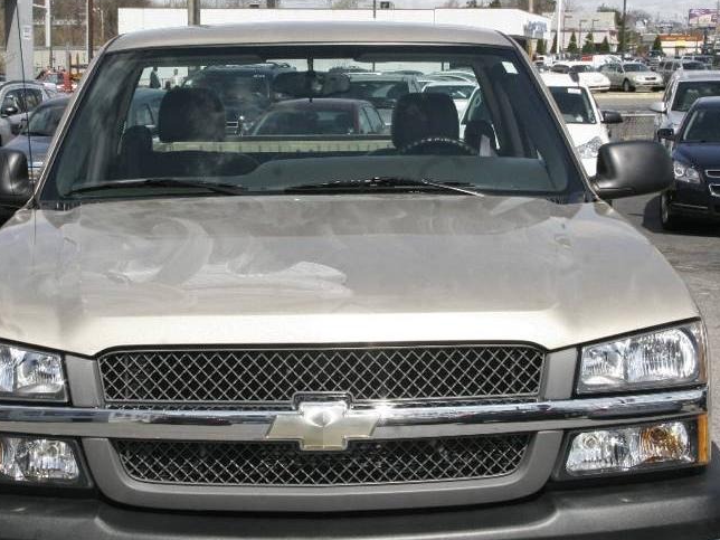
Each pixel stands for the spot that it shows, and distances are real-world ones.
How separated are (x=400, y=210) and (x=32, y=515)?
151cm

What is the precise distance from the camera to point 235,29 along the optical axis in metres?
4.92

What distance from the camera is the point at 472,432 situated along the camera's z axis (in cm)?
299

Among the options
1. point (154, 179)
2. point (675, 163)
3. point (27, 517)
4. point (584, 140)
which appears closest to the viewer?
point (27, 517)

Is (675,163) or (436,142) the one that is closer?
(436,142)

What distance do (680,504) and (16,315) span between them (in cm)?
161

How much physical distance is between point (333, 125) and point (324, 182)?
626mm

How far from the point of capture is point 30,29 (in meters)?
31.3

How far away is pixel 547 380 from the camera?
3.03m

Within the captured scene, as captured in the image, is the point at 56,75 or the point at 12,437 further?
the point at 56,75

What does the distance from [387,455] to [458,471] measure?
0.57ft

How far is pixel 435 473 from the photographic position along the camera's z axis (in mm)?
3021

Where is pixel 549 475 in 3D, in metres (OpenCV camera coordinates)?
(0.44, 0.47, 3.04)

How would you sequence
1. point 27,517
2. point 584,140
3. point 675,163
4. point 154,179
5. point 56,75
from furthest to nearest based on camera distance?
point 56,75, point 584,140, point 675,163, point 154,179, point 27,517

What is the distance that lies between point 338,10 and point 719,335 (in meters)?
64.8

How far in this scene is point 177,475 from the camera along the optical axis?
2.99 m

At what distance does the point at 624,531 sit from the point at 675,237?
41.9 ft

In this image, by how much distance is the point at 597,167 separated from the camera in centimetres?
464

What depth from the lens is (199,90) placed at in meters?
4.68

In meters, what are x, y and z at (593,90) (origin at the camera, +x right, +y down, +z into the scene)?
(11.45, -8.85, 65.14)

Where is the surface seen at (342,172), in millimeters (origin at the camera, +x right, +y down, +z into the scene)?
(-57, -320, 4330)

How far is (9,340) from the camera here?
3057 millimetres
